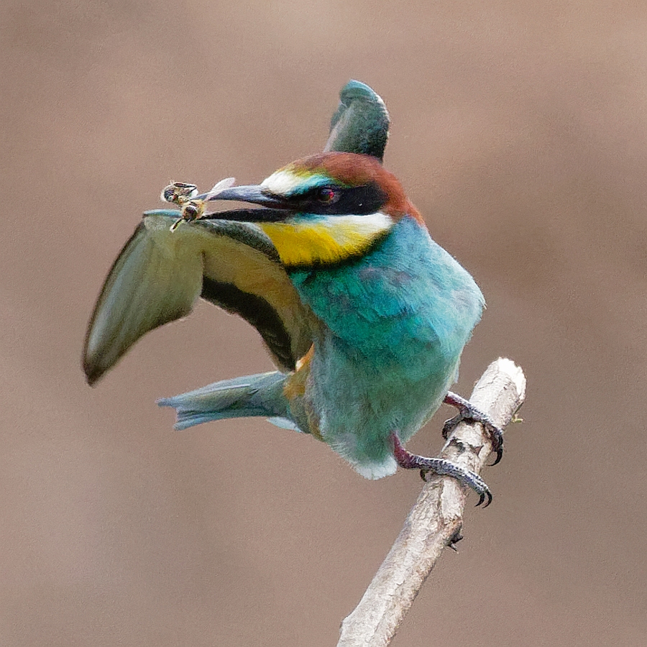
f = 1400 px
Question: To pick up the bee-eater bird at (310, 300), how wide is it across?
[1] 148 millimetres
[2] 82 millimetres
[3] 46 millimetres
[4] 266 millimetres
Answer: [1] 148 millimetres

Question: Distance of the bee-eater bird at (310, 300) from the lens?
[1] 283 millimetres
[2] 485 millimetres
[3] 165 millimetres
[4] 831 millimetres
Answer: [2] 485 millimetres

